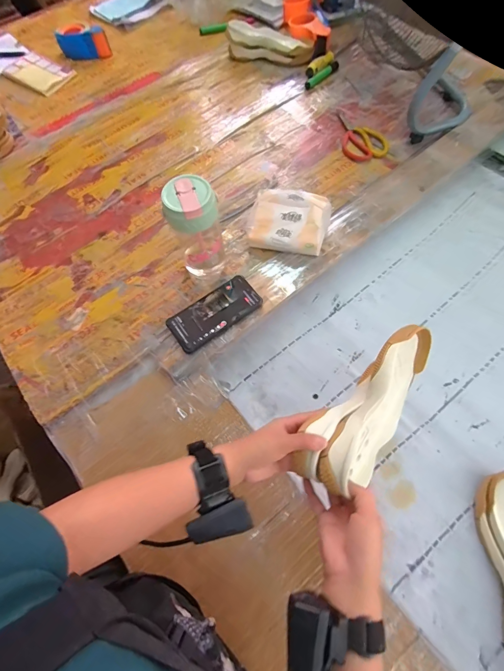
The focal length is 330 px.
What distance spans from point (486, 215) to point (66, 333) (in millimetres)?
917

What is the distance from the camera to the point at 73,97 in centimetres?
93.7

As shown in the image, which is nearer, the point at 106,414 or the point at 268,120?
the point at 106,414

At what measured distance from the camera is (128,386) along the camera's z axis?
575 mm

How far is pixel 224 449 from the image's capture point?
1.260ft

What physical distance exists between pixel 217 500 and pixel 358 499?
155 mm

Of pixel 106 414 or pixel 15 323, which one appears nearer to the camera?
pixel 106 414

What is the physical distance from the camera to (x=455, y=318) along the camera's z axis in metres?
0.634

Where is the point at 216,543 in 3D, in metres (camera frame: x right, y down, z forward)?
(-0.051, 0.301, 0.477)

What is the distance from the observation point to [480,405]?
1.858 ft

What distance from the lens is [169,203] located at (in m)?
0.492

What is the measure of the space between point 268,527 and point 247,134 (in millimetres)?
848

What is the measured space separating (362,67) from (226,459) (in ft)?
3.523

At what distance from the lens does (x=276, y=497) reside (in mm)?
490

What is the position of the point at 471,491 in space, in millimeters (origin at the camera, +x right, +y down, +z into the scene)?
(339, 241, 510)

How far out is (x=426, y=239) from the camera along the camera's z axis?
2.358 ft

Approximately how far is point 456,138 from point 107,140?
2.726 ft

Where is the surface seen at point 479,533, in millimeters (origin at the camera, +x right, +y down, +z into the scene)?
(331, 289, 481)

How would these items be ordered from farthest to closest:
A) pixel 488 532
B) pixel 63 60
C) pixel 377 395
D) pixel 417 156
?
pixel 63 60, pixel 417 156, pixel 488 532, pixel 377 395

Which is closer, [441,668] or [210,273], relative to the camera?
[441,668]

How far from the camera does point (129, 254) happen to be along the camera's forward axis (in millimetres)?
686

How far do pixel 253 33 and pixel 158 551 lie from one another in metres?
1.240

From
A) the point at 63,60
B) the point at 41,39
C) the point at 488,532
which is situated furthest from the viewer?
the point at 41,39
